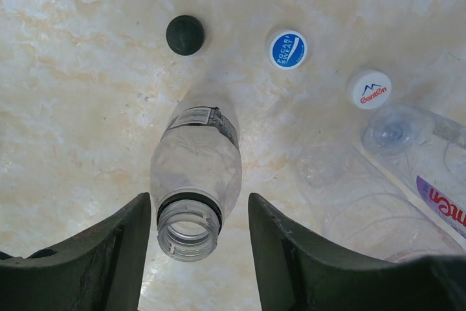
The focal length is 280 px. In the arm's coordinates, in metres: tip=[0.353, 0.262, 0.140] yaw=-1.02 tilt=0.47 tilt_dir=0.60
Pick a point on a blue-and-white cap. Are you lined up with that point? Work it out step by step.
Blue-and-white cap: pixel (288, 50)
Where the gripper would land: (199, 195)
Gap right in the picture ≈ 0.064 m
Gap up in the picture ≈ 0.070 m
Picture right, in the arm's axes = (cos(yaw), sin(yaw)) = (cos(-1.02), sin(-1.02)) = (0.523, -0.852)
Picture up, in the arm's axes = (-sin(yaw), cos(yaw)) = (0.852, 0.523)
Move = gap right * picture right + gap up * picture up = 0.064 * (0.523, -0.852) + 0.070 * (0.852, 0.523) = (0.093, -0.018) m
Goal = tip + move = (0.353, 0.262) + (0.093, -0.018) = (0.446, 0.244) m
Distance to move = sqrt(0.093^2 + (-0.018)^2) = 0.095 m
Lined up (within 0.02 m)? 0.095 >= 0.02, so no
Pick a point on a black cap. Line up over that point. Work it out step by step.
Black cap: pixel (185, 34)
Where the gripper would land: (199, 195)
Gap right in the picture ≈ -0.015 m
Gap up in the picture ≈ 0.080 m
Picture right, in the arm's axes = (cos(yaw), sin(yaw)) = (cos(-1.02), sin(-1.02)) = (0.523, -0.852)
Picture up, in the arm's axes = (-sin(yaw), cos(yaw)) = (0.852, 0.523)
Move = gap right * picture right + gap up * picture up = -0.015 * (0.523, -0.852) + 0.080 * (0.852, 0.523) = (0.060, 0.055) m
Goal = tip + move = (0.353, 0.262) + (0.060, 0.055) = (0.413, 0.317) m
Distance to move = sqrt(0.060^2 + 0.055^2) = 0.081 m
Already lined up (within 0.02 m)? 0.081 >= 0.02, so no
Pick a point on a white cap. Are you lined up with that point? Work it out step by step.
White cap: pixel (369, 89)
Where the gripper would land: (199, 195)
Gap right in the picture ≈ 0.135 m
Gap up in the picture ≈ 0.042 m
Picture right, in the arm's axes = (cos(yaw), sin(yaw)) = (cos(-1.02), sin(-1.02)) = (0.523, -0.852)
Picture up, in the arm's axes = (-sin(yaw), cos(yaw)) = (0.852, 0.523)
Move = gap right * picture right + gap up * picture up = 0.135 * (0.523, -0.852) + 0.042 * (0.852, 0.523) = (0.106, -0.093) m
Goal = tip + move = (0.353, 0.262) + (0.106, -0.093) = (0.459, 0.169) m
Distance to move = sqrt(0.106^2 + (-0.093)^2) = 0.141 m
Lined up (within 0.02 m)? 0.141 >= 0.02, so no
